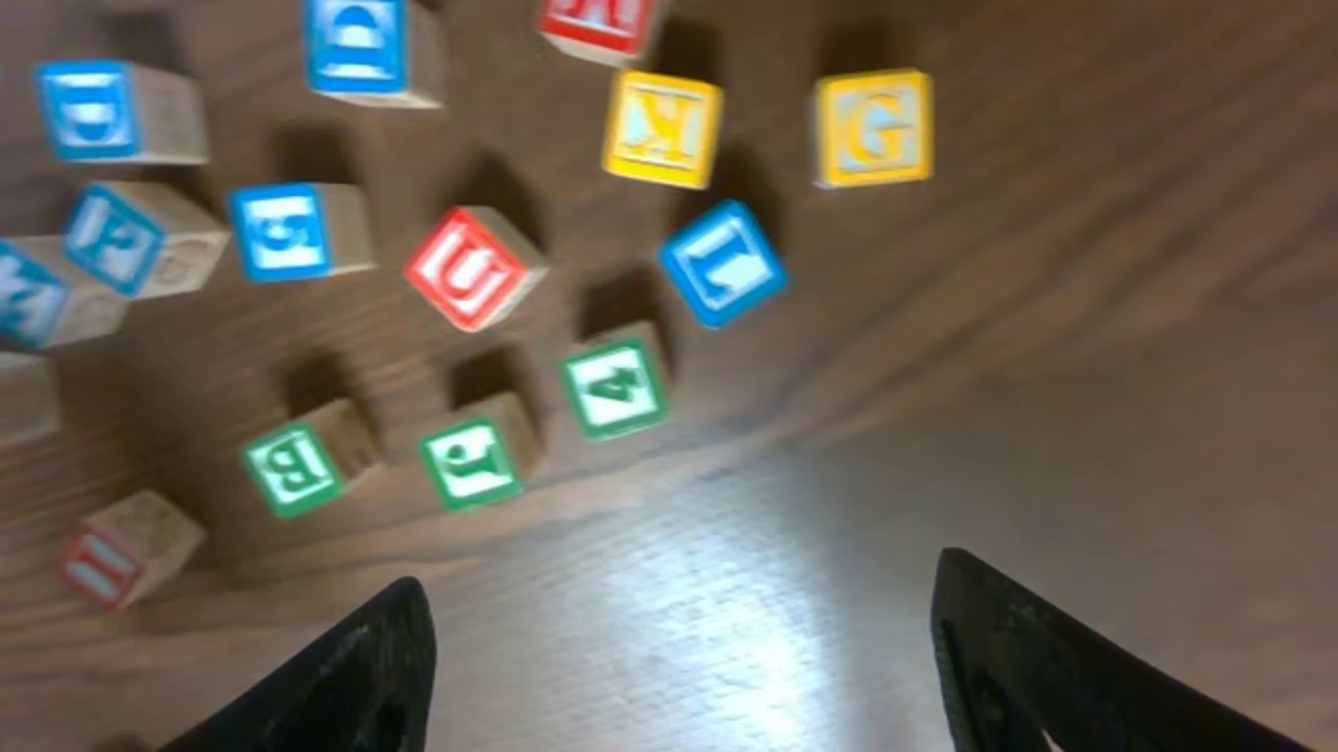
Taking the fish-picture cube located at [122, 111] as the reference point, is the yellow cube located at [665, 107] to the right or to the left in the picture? Right.
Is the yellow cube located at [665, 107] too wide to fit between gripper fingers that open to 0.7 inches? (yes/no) Yes.
